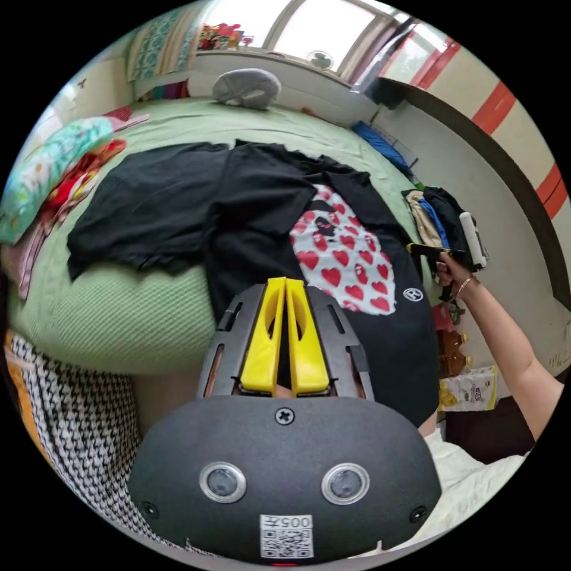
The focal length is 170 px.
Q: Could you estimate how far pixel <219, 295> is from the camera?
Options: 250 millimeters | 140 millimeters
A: 250 millimeters
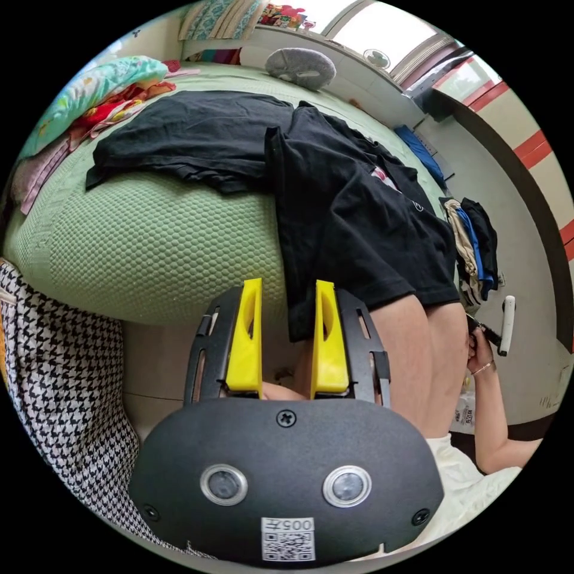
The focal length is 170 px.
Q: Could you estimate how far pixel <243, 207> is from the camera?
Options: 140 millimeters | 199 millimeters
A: 199 millimeters
